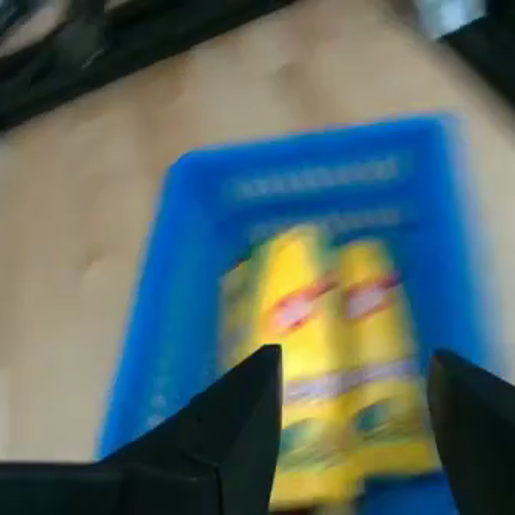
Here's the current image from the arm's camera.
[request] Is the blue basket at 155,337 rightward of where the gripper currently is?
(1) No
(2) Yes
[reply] 1
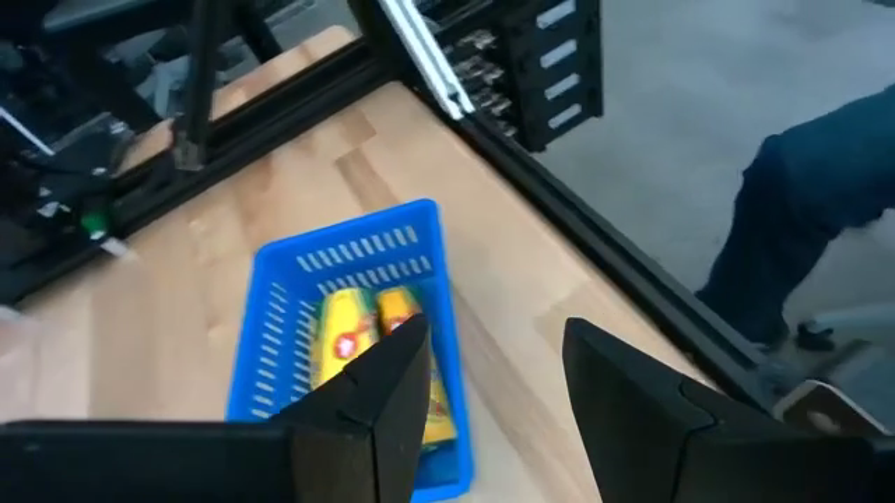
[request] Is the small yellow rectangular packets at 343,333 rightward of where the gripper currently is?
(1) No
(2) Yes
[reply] 1
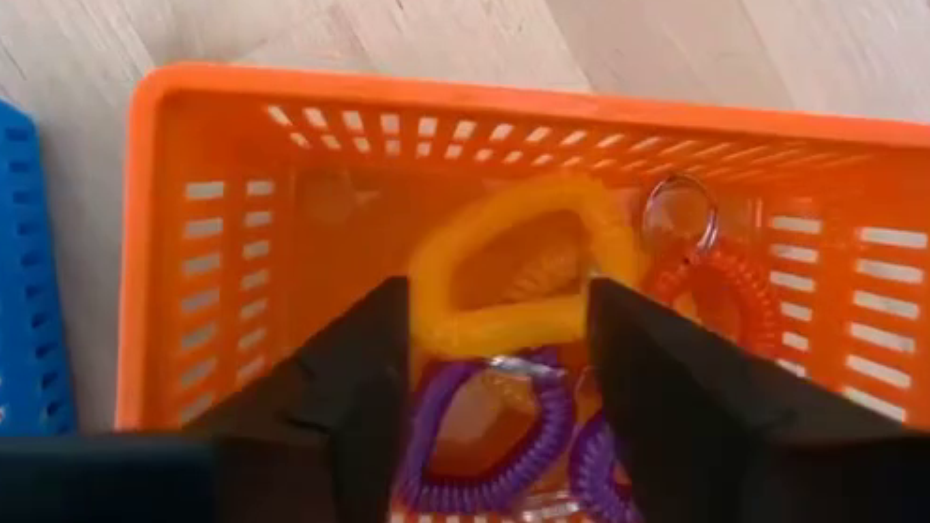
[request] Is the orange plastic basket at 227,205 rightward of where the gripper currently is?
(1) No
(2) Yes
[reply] 1
